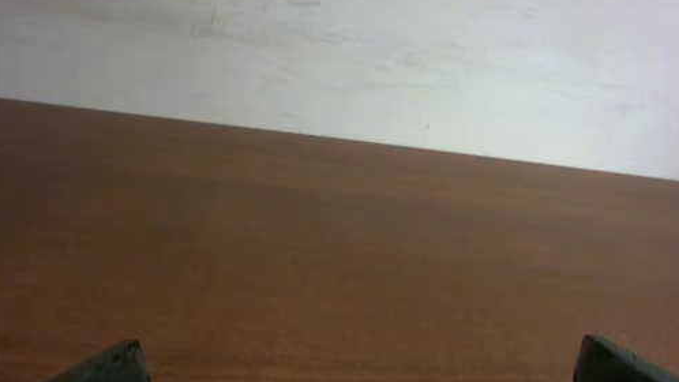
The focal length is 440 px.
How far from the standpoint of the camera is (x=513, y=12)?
54.2 centimetres

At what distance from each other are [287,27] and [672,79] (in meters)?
0.520

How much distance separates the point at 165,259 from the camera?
1.200 ft

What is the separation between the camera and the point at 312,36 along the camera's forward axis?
0.562 metres

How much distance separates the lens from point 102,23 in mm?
559

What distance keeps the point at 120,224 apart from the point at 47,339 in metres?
0.130

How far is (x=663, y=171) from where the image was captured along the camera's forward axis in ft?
2.098

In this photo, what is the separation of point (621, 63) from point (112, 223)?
630 millimetres

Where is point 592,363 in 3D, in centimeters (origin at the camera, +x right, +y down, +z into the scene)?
(5.1, 3.5, 8.5)

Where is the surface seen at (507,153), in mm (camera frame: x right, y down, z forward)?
(245, -54, 631)

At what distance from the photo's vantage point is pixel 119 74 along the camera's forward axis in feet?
1.934

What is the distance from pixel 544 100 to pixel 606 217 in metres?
0.180

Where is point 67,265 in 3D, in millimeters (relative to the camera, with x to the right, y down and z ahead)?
(-209, 58, 350)

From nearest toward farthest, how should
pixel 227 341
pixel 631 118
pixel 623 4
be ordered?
pixel 227 341
pixel 623 4
pixel 631 118

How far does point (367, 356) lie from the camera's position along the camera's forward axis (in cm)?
30.2

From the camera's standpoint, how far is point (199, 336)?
0.995 ft

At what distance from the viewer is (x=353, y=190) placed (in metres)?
0.501

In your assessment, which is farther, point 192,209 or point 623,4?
point 623,4

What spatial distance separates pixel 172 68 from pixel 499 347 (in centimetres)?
50.5

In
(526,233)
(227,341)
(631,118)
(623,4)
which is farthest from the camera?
(631,118)

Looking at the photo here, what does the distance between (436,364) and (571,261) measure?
0.701 feet

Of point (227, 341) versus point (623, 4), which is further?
point (623, 4)

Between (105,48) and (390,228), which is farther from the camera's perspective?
(105,48)
